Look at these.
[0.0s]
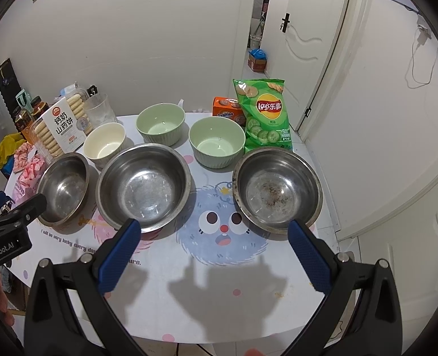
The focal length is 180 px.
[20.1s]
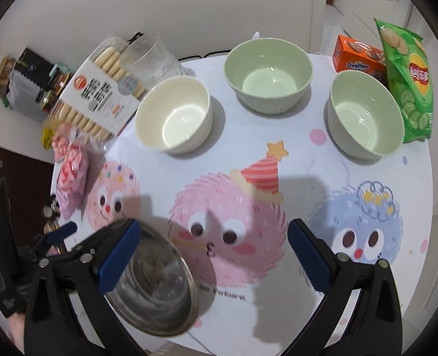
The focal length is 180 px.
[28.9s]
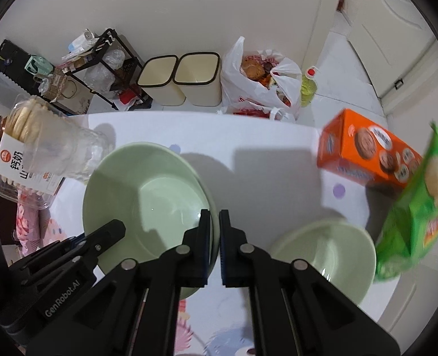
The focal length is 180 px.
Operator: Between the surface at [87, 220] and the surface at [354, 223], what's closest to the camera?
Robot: the surface at [87, 220]
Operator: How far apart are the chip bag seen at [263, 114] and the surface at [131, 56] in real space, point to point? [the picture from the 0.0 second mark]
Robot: 87.9 centimetres
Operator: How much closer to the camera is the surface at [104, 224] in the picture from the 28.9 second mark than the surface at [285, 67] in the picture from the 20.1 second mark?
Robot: 9.1 centimetres
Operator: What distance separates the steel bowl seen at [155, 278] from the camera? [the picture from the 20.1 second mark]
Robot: 23.2 centimetres
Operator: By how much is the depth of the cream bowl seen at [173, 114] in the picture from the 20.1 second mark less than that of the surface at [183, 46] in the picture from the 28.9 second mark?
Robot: 39.5 centimetres
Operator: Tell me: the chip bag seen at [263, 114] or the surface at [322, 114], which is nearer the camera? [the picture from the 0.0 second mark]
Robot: the chip bag seen at [263, 114]
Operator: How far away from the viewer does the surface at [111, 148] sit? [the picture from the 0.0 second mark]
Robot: 38.4 centimetres
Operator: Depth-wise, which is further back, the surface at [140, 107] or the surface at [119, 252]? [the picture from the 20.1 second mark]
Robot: the surface at [140, 107]
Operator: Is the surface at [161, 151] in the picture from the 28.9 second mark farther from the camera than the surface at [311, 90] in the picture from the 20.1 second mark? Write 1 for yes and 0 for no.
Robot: 0
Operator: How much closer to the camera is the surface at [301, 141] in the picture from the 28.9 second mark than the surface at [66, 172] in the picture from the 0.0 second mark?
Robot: 14.0 centimetres
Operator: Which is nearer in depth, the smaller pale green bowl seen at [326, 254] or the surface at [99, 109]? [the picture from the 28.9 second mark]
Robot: the smaller pale green bowl seen at [326, 254]
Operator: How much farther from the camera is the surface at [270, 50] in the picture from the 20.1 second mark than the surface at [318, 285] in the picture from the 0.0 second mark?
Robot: 13.4 centimetres
